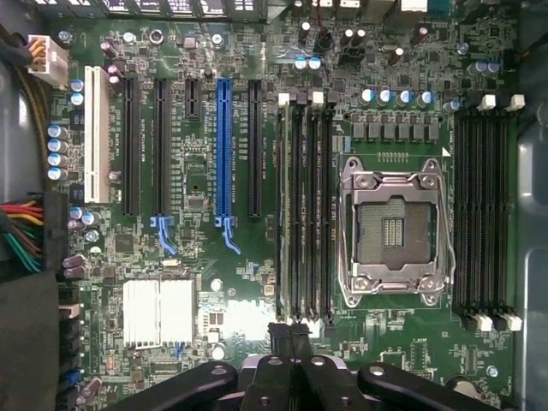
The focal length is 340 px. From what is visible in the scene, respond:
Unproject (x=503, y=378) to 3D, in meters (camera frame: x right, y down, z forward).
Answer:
(0.166, 0.122, 0.241)

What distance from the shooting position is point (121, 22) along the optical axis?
0.225 metres

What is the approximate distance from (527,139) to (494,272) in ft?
0.317

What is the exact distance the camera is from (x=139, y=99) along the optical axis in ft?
0.738

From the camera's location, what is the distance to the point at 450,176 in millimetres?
237

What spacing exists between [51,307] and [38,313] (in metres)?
0.012

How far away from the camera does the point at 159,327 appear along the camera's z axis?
0.721ft

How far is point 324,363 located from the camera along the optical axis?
0.100 metres

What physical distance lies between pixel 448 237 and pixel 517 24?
162mm

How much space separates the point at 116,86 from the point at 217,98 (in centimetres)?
6.7

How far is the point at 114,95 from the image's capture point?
22.4cm

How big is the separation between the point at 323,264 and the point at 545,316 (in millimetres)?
148

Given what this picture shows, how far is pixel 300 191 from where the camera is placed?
0.230m

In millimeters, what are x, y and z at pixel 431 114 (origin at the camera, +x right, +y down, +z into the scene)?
(112, -67, 235)

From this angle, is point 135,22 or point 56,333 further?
point 135,22

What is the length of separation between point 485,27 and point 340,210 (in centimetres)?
16.8

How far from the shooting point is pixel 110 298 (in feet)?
0.742

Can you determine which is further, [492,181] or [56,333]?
[492,181]

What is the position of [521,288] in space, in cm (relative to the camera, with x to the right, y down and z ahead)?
(17.5, 5.6, 23.5)

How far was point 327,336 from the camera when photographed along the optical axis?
23.3 centimetres
